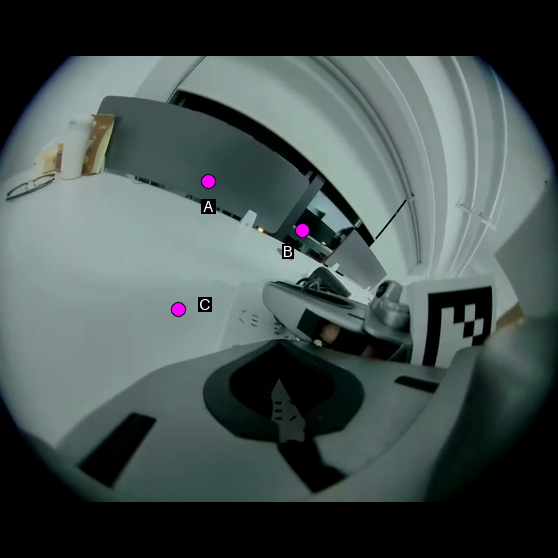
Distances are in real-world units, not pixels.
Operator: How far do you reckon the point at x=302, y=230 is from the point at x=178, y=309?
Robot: 150.4 cm
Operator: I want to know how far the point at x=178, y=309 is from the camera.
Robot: 12.3 cm
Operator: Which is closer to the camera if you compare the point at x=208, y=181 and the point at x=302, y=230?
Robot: the point at x=208, y=181
